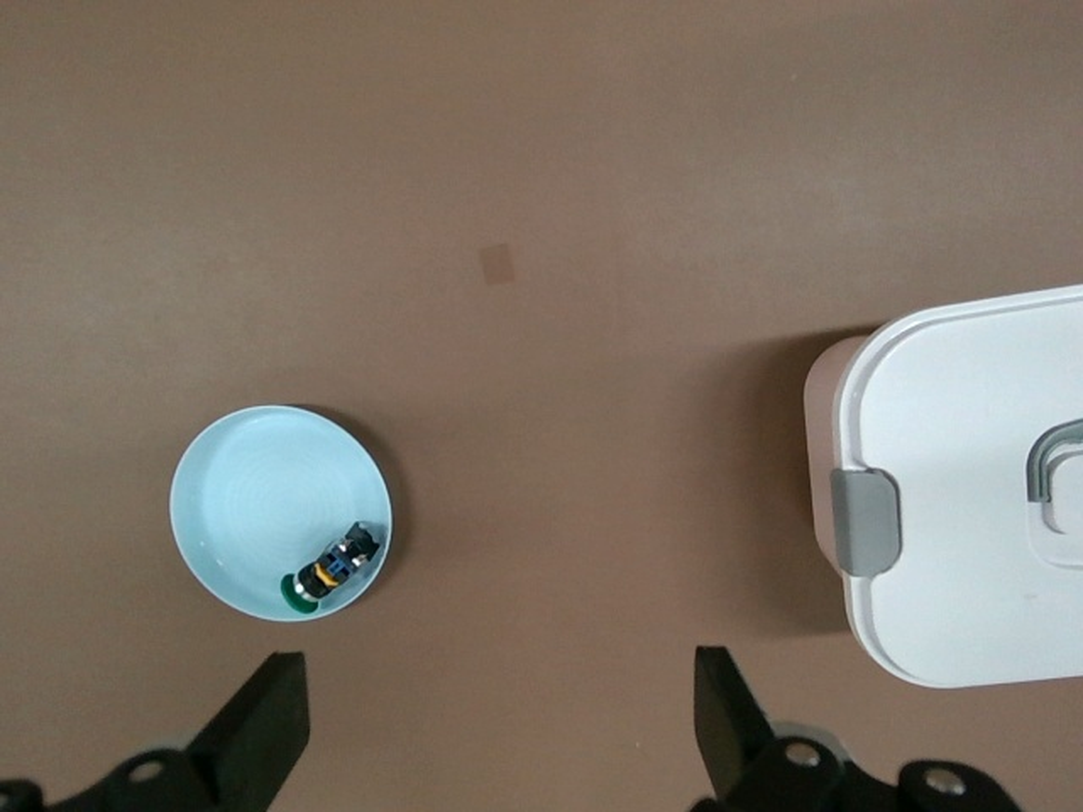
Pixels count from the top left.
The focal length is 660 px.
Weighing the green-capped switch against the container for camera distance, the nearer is the container.
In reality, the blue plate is 19 centimeters wide.
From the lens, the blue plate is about 55 centimeters away.
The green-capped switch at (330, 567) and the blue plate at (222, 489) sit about 12 centimeters from each other.
